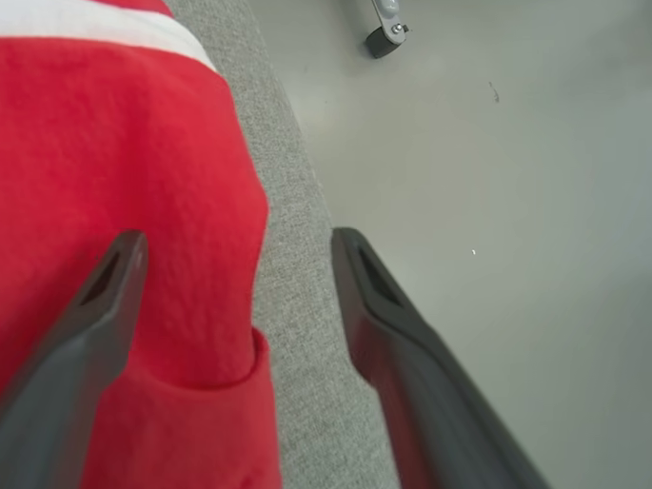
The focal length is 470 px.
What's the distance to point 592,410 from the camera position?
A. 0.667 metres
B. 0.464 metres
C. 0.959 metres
C. 0.959 metres
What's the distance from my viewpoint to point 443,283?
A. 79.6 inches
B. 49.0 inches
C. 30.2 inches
C. 30.2 inches
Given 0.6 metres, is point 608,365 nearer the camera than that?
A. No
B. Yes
A. No
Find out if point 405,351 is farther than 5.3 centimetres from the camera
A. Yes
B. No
A. Yes
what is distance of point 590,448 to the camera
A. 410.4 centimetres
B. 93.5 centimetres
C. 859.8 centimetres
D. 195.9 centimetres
B. 93.5 centimetres
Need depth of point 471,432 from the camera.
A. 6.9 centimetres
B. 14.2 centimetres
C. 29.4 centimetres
A. 6.9 centimetres
